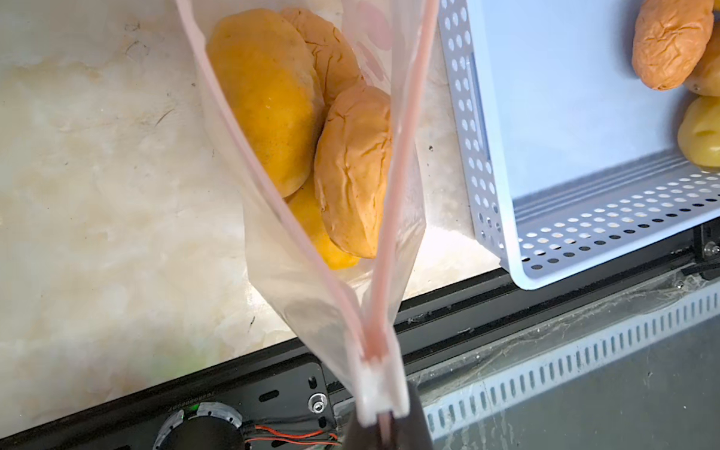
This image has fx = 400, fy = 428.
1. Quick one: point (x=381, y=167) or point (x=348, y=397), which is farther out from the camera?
point (x=348, y=397)
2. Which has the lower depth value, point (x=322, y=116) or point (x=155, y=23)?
point (x=322, y=116)
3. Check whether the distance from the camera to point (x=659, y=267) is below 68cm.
yes
